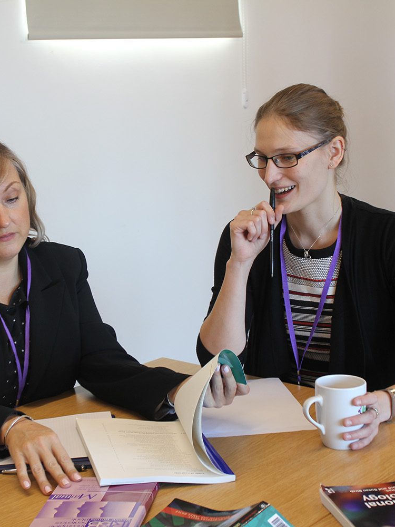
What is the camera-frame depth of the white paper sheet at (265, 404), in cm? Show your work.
Opposite edges: (202, 412), (301, 404)
True size parallel to the image plane ≈ 20.1 cm
Size in pixels = sqrt((301 - 202)^2 + (412 - 404)^2) = 99 px
Focal length ≈ 620 px
Distance = focal length * true size / size in pixels = 620 * 20.1 / 99 = 125.9 cm
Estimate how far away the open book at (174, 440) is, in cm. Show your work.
Opposite edges: (99, 485), (233, 352)
True size parallel to the image plane ≈ 32.3 cm
Size in pixels = sqrt((233 - 99)^2 + (485 - 352)^2) = 189 px
Distance = focal length * true size / size in pixels = 620 * 32.3 / 189 = 106.0 cm
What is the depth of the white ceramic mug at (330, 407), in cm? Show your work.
Opposite edges: (336, 374), (336, 449)
True size parallel to the image plane ≈ 12.9 cm
Size in pixels = 449 - 374 = 75 px
Distance = focal length * true size / size in pixels = 620 * 12.9 / 75 = 106.6 cm
